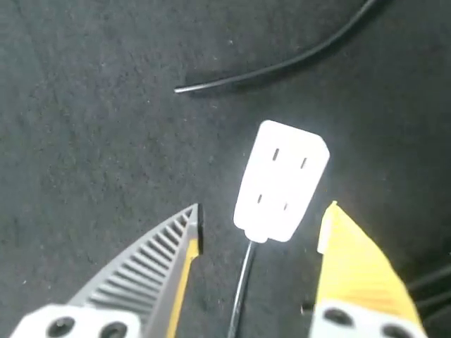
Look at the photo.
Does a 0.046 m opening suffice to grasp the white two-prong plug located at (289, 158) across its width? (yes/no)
Yes.
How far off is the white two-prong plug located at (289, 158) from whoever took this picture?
15.2 cm.
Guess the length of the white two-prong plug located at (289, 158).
6.0 cm.
